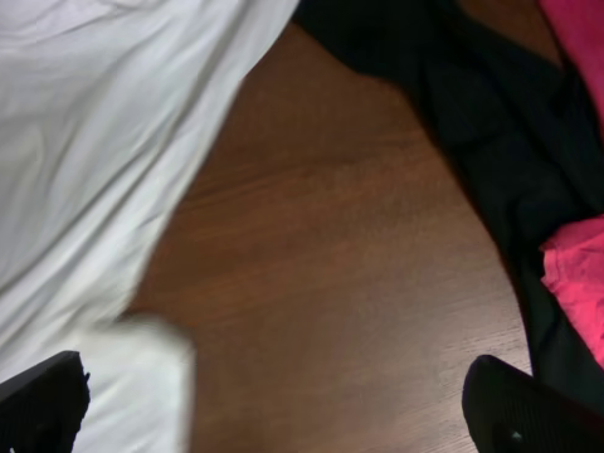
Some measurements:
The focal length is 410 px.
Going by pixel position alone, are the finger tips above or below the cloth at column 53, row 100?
below
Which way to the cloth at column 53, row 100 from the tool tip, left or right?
left
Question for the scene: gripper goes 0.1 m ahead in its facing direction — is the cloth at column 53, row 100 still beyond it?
yes
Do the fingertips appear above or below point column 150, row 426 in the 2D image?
above
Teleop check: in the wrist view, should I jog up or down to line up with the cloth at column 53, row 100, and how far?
0.021 m up
